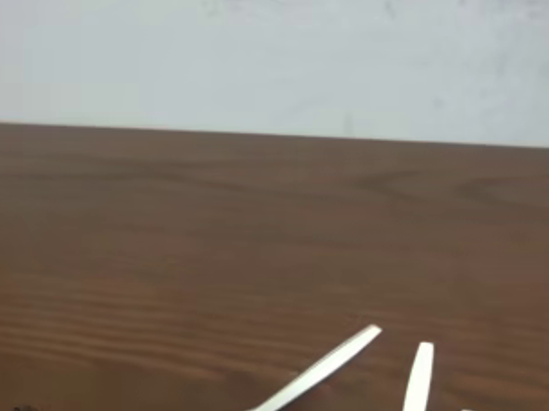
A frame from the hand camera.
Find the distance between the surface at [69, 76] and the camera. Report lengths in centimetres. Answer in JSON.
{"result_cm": 64.9}

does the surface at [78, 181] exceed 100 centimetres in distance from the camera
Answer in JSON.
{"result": false}

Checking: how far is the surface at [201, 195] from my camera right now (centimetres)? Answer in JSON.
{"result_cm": 52.5}

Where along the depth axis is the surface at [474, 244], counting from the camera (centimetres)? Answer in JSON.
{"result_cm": 43.8}

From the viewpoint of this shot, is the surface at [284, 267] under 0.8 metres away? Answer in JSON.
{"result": true}

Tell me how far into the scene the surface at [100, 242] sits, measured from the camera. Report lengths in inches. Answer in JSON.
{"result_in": 18.2}

